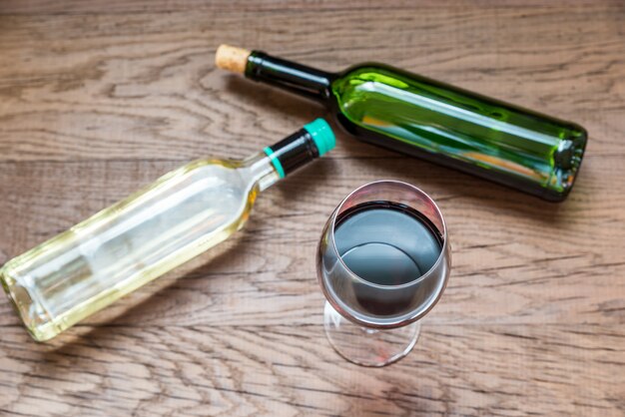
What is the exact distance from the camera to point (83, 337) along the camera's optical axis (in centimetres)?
95

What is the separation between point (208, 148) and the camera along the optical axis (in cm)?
100

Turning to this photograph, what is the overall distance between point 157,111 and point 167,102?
0.02 meters

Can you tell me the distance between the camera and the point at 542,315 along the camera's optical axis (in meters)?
0.93

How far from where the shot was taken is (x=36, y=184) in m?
1.00

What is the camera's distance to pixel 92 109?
1025 mm

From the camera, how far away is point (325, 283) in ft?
2.54

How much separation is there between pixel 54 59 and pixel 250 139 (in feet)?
0.99

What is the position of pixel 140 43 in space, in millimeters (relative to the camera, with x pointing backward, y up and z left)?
(-1043, 231, 241)

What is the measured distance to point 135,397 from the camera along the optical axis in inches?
36.3

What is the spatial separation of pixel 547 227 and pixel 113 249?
55 centimetres

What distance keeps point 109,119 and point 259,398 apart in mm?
427

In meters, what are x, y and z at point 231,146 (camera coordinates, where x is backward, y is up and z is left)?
(-1.00, 0.08, 0.11)

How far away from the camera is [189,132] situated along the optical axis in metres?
1.01

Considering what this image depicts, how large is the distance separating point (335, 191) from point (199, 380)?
30 cm

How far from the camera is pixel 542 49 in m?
1.01

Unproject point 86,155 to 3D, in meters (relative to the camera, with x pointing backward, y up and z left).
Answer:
(-1.01, 0.07, 0.31)

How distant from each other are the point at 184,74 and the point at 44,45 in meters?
0.20
